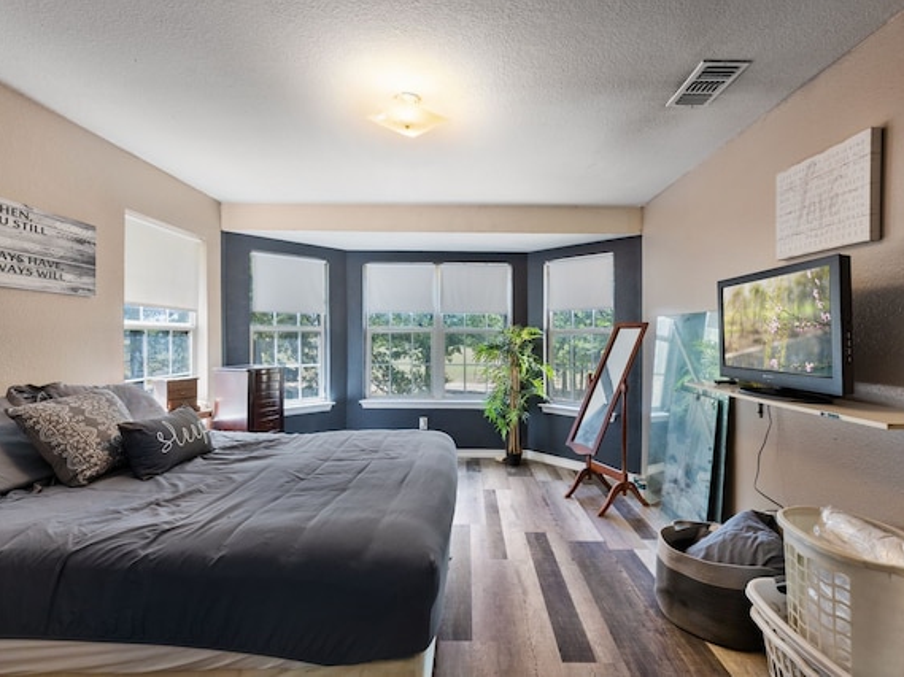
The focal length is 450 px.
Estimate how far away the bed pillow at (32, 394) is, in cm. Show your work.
Edge pixels: (5, 396), (58, 391)
Actual span ≈ 25.2 cm
Apparent span = √((58 − 5)² + (396 − 391)²) = 53 px
Distance = focal length × actual span / apparent span = 450 × 25.2 / 53 = 214.0 cm
